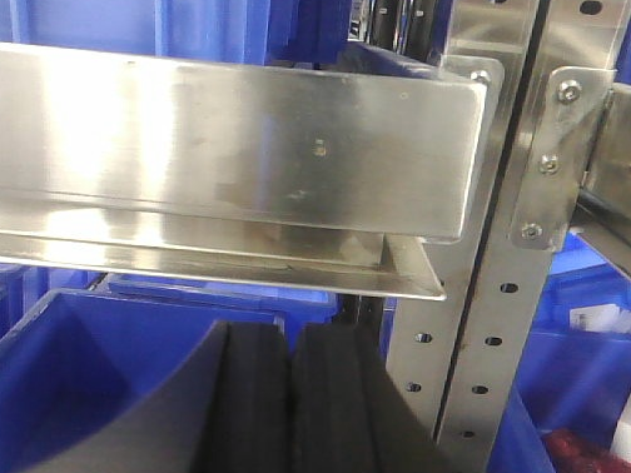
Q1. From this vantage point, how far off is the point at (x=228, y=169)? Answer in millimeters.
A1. 265 mm.

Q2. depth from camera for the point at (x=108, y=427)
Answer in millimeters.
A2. 79 mm.

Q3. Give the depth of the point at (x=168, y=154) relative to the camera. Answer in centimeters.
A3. 26.1 cm.

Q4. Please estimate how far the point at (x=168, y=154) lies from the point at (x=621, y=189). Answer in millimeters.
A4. 258 mm.

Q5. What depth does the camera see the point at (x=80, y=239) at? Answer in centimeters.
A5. 29.4 cm.

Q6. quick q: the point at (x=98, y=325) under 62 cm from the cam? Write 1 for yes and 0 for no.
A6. 0

